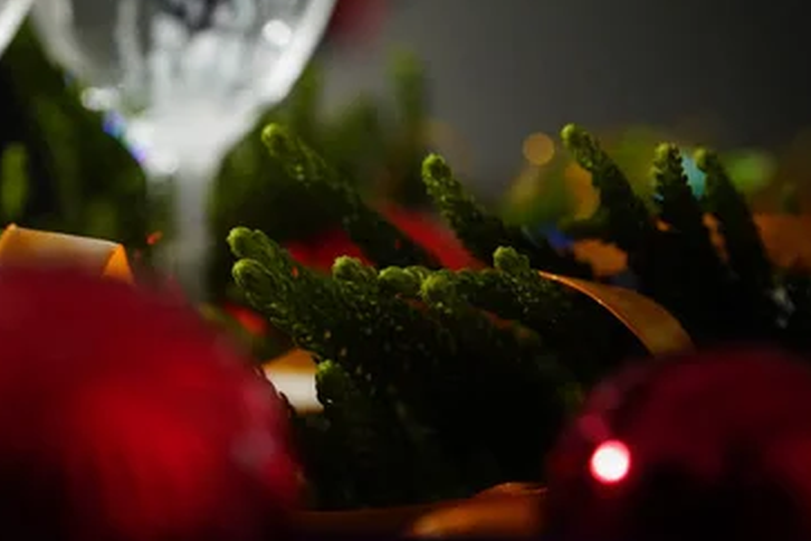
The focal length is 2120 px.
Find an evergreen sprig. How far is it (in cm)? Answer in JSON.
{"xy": [485, 327], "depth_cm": 37.0}
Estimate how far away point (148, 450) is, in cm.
27.5
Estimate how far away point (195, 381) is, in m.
0.281
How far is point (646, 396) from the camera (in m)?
0.298
